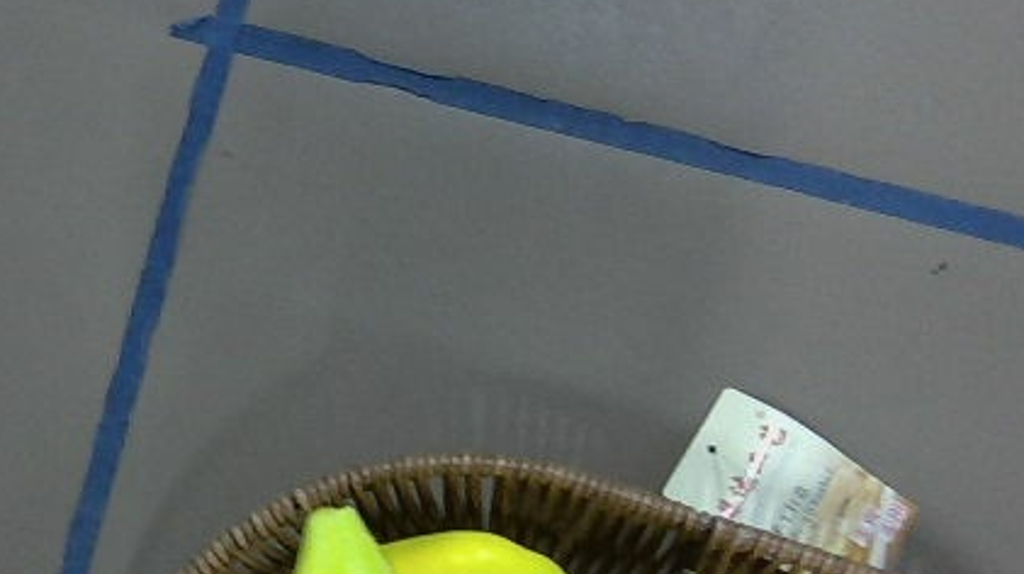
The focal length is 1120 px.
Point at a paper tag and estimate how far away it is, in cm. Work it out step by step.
Pixel: (755, 470)
Opposite edges: (694, 440), (905, 534)
Size in pixels = √((905 − 694)² + (534 − 440)²) = 231 px
Physical size ≈ 7.3 cm
Depth = focal length × physical size / size in pixels = 1120 × 7.3 / 231 = 35.4 cm
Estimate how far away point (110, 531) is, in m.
0.37
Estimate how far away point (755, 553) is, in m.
0.32
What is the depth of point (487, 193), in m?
0.36
